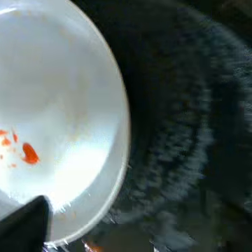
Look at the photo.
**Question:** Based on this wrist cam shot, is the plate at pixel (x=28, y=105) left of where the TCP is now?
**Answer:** Yep

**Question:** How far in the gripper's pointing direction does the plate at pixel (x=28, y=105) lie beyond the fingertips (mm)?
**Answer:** I'd say 92 millimeters.

